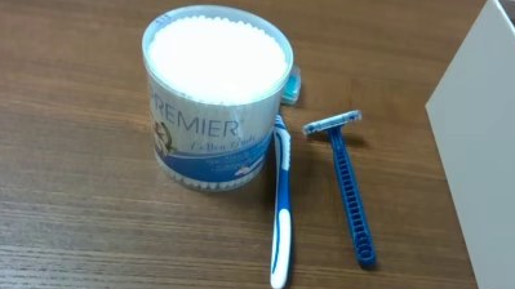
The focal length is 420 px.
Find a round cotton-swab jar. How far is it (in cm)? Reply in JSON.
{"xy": [218, 56], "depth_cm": 22.0}
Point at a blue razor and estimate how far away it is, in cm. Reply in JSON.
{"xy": [329, 125], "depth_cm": 29.7}
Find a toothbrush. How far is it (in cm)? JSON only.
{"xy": [282, 241], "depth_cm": 23.3}
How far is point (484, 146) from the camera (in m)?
0.262
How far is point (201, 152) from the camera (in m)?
0.232
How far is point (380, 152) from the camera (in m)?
0.310
